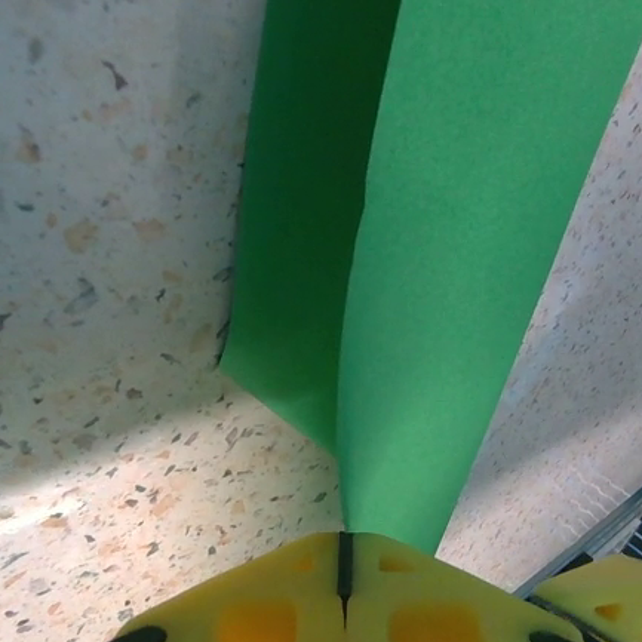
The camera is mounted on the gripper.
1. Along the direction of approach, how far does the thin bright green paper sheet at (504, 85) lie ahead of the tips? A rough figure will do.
4 cm.
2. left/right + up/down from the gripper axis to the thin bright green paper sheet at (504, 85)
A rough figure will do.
Right: 3 cm; up: 7 cm.
